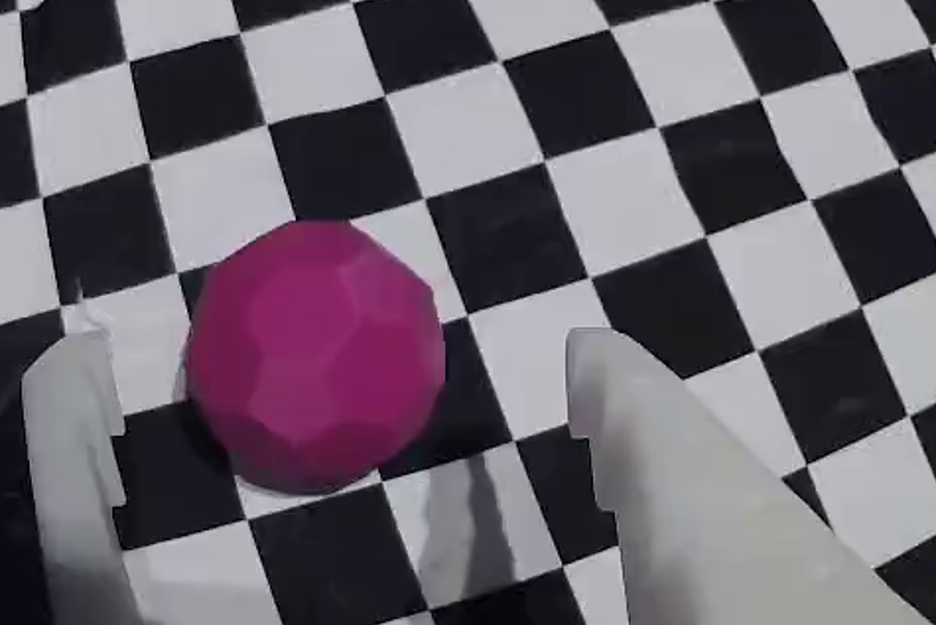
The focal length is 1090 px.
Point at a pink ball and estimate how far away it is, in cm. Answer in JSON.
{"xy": [316, 355], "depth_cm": 12.3}
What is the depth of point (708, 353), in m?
0.158
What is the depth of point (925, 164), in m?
0.176
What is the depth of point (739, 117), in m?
0.178
